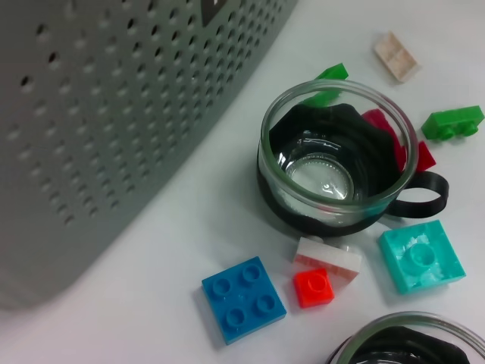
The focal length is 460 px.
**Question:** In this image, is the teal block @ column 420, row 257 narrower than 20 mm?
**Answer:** no

